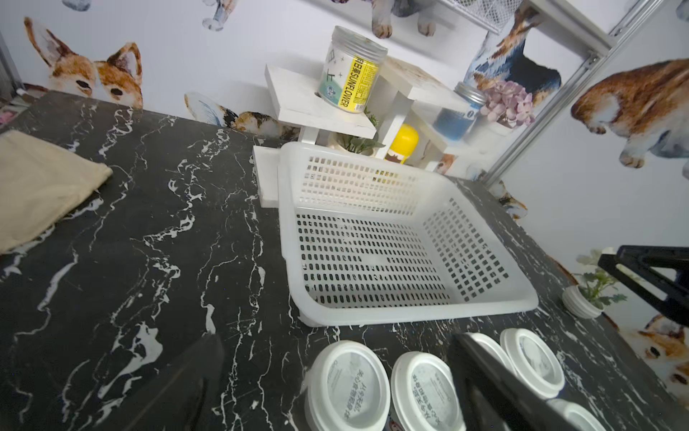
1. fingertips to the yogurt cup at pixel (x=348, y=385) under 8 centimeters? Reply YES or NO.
NO.
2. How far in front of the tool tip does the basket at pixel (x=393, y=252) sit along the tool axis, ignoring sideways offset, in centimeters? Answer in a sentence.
The along-axis distance from the fingertips to the basket at pixel (x=393, y=252) works out to 28.7 centimeters.
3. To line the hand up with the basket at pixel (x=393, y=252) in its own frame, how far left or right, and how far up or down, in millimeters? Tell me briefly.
It's 100 millimeters to the right and 166 millimeters down.
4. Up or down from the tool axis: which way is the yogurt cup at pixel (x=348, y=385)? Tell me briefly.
You'd move down.
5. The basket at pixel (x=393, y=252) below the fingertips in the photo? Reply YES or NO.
NO.
